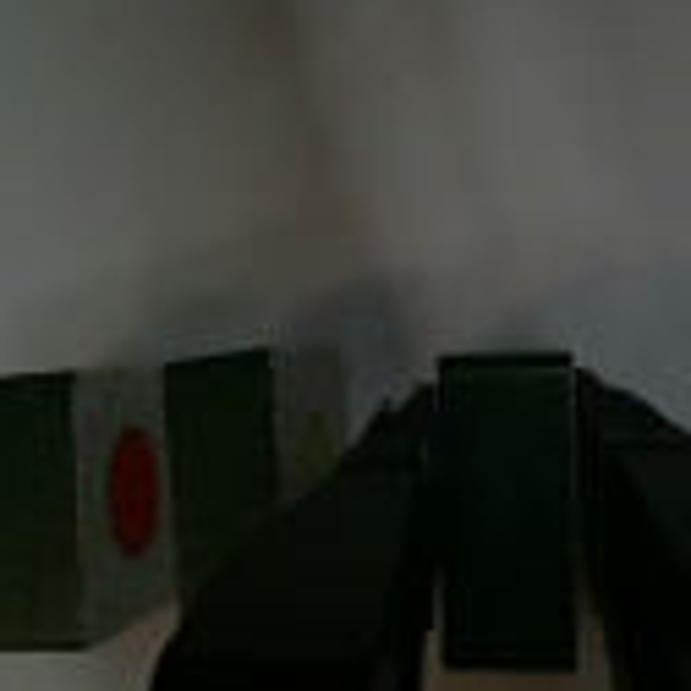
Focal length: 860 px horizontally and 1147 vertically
Relative to the camera, the white board near [386, 63] sits at a depth of 16.7cm.
The white board near [386, 63] lies at a distance from the surface at [271, 41] of about 2.4cm.
Relative to the camera, the surface at [573, 518] sits at a depth of 12.0cm.
